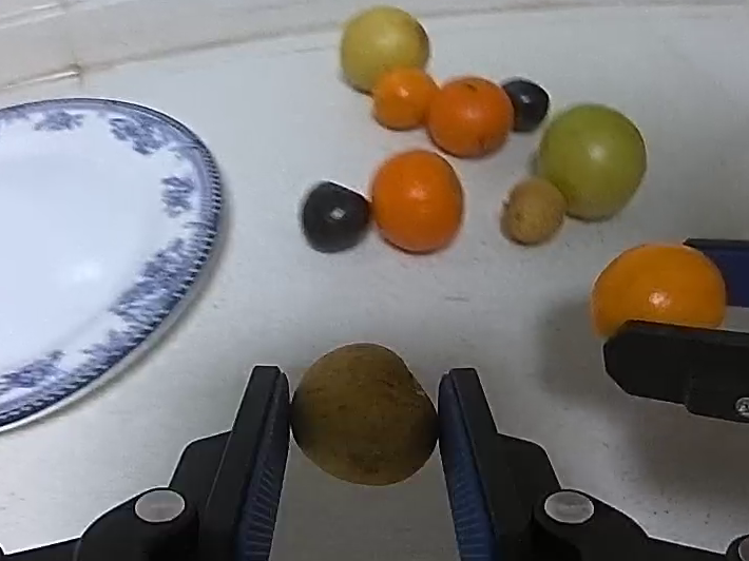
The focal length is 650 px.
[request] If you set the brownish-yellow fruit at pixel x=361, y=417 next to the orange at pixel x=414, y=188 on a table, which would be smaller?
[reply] The brownish-yellow fruit.
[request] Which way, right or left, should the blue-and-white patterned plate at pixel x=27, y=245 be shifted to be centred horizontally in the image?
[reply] Right.
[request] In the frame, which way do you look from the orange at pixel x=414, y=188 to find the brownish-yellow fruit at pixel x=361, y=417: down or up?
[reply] Down.
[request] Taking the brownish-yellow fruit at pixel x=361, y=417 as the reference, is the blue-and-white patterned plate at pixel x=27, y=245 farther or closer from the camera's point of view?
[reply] Farther.
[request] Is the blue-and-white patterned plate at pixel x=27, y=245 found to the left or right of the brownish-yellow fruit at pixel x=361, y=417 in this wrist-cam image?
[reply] Left.
